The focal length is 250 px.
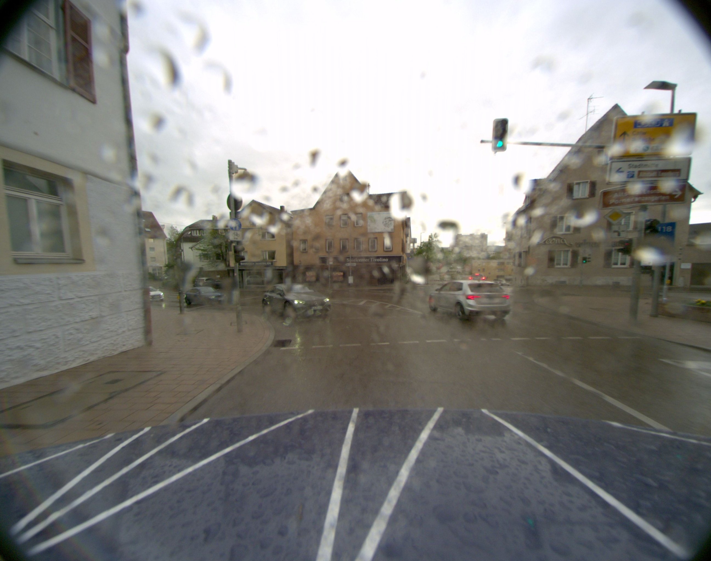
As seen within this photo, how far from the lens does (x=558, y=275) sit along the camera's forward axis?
24076 millimetres

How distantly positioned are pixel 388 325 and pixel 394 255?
67.2 feet

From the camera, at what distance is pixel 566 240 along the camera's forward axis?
23483 mm

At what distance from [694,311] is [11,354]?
16683 millimetres

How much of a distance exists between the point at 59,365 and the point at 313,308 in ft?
23.2

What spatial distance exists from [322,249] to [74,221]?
1045 inches

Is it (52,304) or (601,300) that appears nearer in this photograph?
(52,304)

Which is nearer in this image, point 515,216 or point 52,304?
point 52,304

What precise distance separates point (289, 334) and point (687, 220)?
3305 centimetres

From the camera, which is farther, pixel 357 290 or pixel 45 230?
pixel 357 290

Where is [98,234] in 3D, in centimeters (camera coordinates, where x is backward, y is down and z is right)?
(-493, -96, -511)

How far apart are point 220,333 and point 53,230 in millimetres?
4812

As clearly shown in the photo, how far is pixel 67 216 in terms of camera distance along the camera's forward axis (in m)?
4.43

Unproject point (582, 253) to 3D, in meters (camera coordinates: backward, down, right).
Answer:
(-23.23, -2.79, 20.99)

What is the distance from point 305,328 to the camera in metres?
10.4

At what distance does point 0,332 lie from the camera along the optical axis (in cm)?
355

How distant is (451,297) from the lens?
977 cm

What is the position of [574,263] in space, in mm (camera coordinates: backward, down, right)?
(-23533, -1818, 20515)

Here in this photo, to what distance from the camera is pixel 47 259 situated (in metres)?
4.30

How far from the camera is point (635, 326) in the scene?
314 inches

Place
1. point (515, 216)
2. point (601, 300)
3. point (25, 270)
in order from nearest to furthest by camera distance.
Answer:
point (25, 270) < point (601, 300) < point (515, 216)

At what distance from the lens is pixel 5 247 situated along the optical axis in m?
3.69

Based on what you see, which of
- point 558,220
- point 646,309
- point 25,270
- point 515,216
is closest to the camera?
point 25,270
